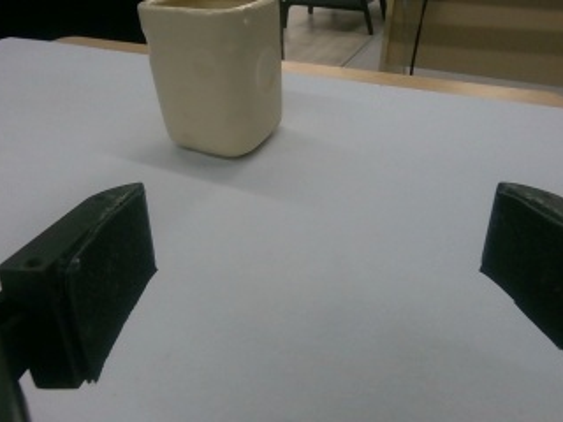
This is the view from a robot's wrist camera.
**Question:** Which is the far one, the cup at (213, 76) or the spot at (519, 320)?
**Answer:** The cup at (213, 76)

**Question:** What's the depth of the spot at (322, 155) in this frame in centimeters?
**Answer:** Around 31.1 cm

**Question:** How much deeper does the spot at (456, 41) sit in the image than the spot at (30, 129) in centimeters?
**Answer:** Around 100.2 cm

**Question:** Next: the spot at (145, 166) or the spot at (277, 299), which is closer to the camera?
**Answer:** The spot at (277, 299)

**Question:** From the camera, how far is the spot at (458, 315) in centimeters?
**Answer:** Around 18.2 cm

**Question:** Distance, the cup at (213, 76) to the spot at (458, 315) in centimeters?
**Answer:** Around 21.0 cm

